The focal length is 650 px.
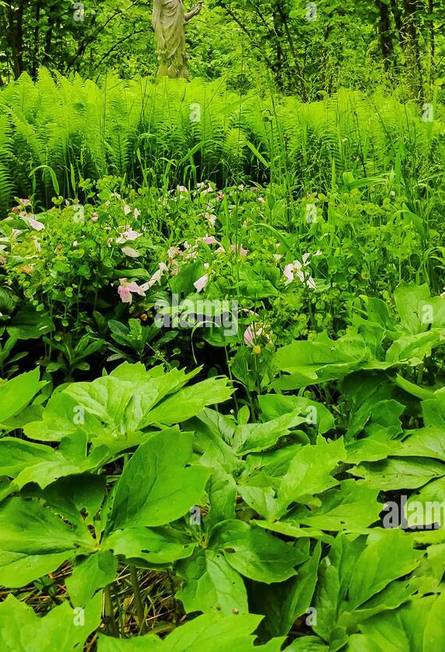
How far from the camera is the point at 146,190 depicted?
2763 mm

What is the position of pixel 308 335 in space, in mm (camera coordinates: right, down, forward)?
(246, 28, 1888)

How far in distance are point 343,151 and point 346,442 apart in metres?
3.12

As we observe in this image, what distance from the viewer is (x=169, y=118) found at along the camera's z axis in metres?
4.75

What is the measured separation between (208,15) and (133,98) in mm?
13955

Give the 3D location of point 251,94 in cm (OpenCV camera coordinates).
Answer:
(22, -180, 518)

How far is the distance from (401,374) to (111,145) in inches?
130

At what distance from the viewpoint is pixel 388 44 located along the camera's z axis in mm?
10082

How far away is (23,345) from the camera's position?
7.78 ft

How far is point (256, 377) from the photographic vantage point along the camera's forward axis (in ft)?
5.96

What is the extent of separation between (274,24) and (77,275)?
45.1 ft

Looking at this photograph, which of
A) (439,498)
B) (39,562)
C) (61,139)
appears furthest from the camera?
(61,139)

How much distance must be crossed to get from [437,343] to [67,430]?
0.80 meters

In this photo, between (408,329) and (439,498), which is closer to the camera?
(439,498)

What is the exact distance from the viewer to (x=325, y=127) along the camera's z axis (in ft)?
15.5

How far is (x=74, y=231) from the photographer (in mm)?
2237

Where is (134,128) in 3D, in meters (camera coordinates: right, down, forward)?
(-0.62, -1.38, 4.59)

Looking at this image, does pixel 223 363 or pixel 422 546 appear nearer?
pixel 422 546

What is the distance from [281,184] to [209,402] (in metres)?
2.92

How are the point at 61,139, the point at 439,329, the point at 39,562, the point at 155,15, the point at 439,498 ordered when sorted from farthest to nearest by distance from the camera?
the point at 155,15, the point at 61,139, the point at 439,329, the point at 439,498, the point at 39,562

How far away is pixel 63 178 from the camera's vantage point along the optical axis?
4310 millimetres

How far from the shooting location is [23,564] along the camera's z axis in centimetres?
78

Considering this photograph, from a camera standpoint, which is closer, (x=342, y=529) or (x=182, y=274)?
(x=342, y=529)
